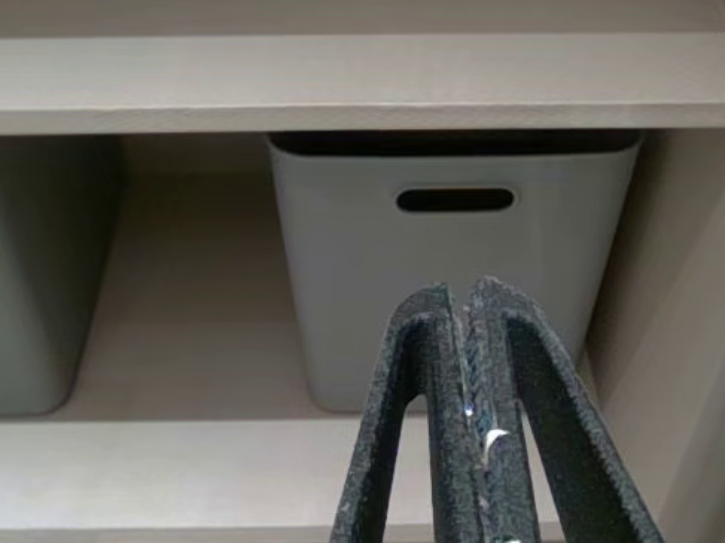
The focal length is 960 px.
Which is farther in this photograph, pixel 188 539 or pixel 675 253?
pixel 188 539

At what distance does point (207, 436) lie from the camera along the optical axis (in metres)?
0.829

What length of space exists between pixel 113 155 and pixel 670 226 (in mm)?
589

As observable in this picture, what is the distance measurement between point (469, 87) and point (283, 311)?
1.524 feet

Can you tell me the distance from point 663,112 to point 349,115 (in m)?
0.160

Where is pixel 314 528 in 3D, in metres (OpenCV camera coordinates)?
(-0.038, 0.210, 0.774)

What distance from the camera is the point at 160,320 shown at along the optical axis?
3.005ft

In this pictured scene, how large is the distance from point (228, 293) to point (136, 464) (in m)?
0.202

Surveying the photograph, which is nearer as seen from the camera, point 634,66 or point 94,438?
point 634,66

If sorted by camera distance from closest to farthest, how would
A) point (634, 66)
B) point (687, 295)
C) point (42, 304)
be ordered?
point (634, 66) → point (687, 295) → point (42, 304)

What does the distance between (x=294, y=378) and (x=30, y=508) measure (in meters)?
0.249

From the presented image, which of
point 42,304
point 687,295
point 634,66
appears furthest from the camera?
point 42,304

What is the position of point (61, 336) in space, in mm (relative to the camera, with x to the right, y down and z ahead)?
(-253, 56, 816)

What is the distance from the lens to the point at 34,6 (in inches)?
21.76

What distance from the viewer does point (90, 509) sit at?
783mm

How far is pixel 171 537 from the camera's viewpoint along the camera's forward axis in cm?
78.1

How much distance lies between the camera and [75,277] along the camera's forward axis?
85.8 centimetres

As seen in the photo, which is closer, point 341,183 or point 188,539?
point 341,183

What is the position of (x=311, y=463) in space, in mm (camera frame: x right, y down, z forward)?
(-42, 163, 811)

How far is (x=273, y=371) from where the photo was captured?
87.6 centimetres

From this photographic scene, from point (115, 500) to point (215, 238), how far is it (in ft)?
1.009

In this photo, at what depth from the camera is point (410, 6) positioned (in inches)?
21.62

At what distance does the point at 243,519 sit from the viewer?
30.61 inches
